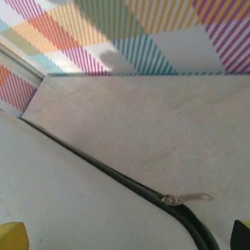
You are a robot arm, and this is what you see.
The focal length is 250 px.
[INFO] fingertip-to-shell near 65,222 lateral offset: 3.0 centimetres left
[INFO] end effector to the shell near 65,222 axial: 2.2 centimetres
